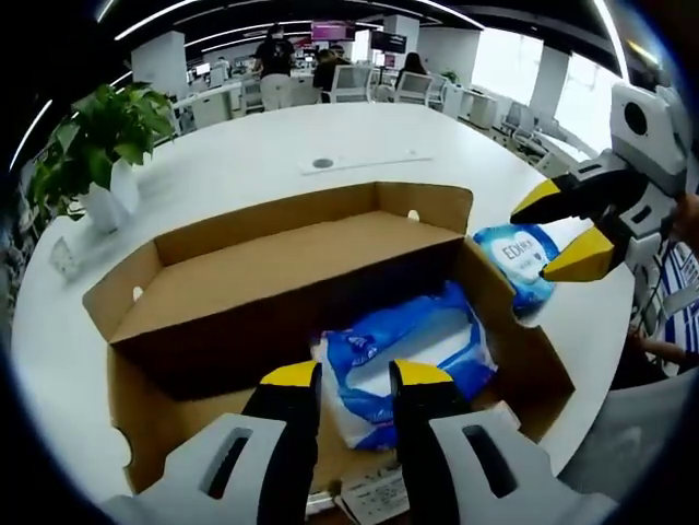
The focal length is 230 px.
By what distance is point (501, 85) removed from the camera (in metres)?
3.112

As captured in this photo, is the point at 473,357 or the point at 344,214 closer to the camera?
the point at 473,357

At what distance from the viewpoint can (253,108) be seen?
2.175 m

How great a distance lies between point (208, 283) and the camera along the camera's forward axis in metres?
0.150

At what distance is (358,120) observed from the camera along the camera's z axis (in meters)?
0.624

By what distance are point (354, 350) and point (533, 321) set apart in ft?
0.761

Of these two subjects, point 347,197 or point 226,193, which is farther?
point 226,193

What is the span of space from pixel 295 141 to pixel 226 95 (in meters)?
2.748

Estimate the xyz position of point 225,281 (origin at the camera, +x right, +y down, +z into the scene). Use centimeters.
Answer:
(-9.7, 1.6, 15.0)

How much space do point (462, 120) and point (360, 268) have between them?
200.20 inches

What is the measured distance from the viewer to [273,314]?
0.133 metres

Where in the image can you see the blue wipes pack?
[404,356]

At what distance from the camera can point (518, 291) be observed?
0.192 meters

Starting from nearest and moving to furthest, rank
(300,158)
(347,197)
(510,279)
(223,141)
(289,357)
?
1. (289,357)
2. (510,279)
3. (347,197)
4. (300,158)
5. (223,141)

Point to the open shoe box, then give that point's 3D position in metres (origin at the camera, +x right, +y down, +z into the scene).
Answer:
(273, 284), at (-0.051, 0.015, 0.135)

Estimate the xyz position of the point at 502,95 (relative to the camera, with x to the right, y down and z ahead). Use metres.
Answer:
(3.070, -3.464, 3.201)

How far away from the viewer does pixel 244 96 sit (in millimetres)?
2033

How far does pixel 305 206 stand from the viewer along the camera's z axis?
263 millimetres

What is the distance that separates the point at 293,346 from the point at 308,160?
1.214 feet
